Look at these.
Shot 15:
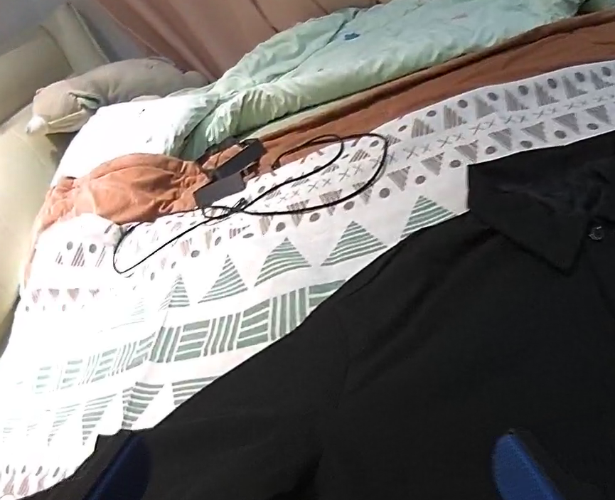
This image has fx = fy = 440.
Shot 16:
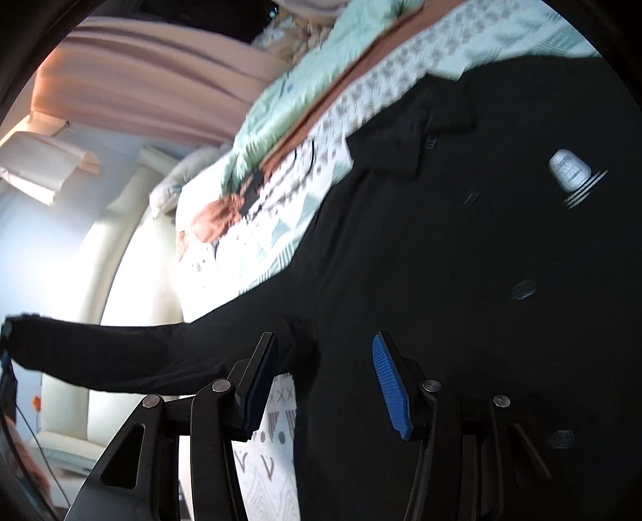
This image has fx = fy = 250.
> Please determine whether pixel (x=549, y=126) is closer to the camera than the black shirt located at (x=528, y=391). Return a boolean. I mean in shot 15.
False
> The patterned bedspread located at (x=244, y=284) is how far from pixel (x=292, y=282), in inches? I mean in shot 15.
2.6 in.
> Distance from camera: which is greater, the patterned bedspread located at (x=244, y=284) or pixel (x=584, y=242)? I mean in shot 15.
The patterned bedspread located at (x=244, y=284).
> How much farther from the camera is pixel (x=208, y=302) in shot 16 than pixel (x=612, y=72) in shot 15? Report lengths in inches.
8.5 in.
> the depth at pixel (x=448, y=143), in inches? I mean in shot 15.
19.9 in.
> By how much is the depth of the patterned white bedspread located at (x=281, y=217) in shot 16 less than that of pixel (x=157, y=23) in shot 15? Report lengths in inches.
32.9 in.
